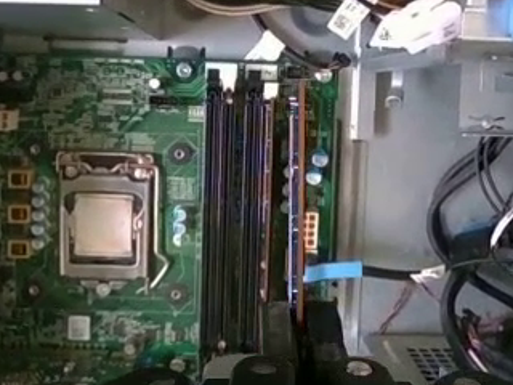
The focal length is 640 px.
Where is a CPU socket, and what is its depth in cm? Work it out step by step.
Pixel: (109, 188)
Edge pixels: (107, 153), (107, 279)
Apparent size = 279 - 153 = 126 px
Real size ≈ 6.6 cm
Distance = focal length * real size / apparent size = 640 * 6.6 / 126 = 33.5 cm
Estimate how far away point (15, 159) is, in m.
0.330
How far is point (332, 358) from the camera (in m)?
0.127
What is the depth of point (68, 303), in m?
0.337
